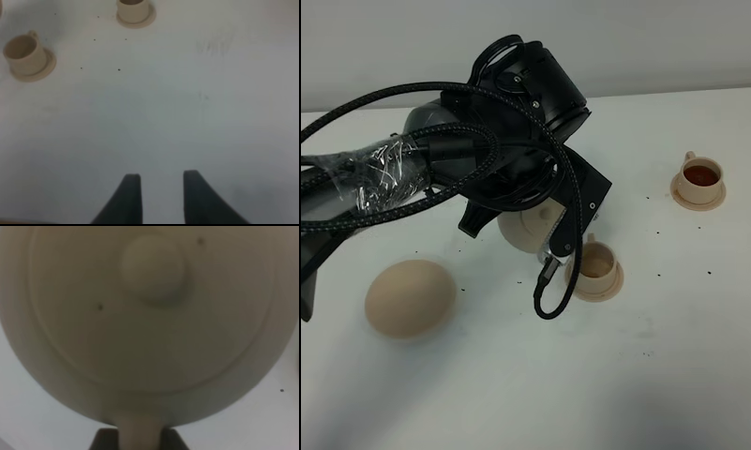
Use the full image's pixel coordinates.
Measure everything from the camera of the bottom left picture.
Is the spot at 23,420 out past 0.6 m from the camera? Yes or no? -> No.
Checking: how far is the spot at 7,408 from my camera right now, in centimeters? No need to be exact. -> 29
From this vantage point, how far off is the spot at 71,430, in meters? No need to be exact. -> 0.29
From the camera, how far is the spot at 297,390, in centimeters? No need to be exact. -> 25
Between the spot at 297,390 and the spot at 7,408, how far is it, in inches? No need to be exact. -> 9
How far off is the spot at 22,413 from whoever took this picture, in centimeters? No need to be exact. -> 29
